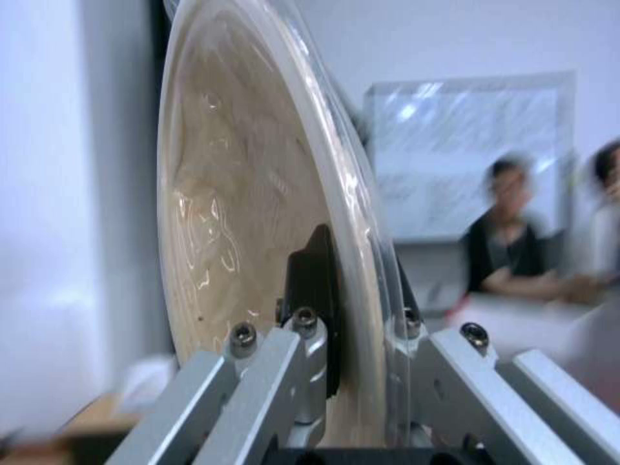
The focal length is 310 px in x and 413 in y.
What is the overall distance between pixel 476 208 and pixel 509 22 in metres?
1.112

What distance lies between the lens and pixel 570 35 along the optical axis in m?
2.401

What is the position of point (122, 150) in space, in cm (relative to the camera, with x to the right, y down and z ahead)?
(-46.7, -14.8, 75.7)

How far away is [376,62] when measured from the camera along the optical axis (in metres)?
2.507

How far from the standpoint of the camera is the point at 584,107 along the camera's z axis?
243.0 centimetres

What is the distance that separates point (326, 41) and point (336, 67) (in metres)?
0.172

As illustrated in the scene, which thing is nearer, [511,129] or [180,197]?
[180,197]

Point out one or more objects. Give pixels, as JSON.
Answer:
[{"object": "bowl", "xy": [245, 213]}]

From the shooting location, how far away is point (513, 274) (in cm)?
165.6

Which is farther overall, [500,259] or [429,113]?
[429,113]

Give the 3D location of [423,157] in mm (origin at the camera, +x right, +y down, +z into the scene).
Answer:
(897, -450, 2515)

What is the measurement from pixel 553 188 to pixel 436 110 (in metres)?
1.051

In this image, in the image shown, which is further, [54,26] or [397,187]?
[397,187]

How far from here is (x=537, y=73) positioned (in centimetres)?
243.9

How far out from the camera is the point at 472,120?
2.478m

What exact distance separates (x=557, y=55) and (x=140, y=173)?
9.834 ft

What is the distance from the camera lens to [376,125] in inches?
98.88

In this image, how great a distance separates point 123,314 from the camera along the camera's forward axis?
747mm
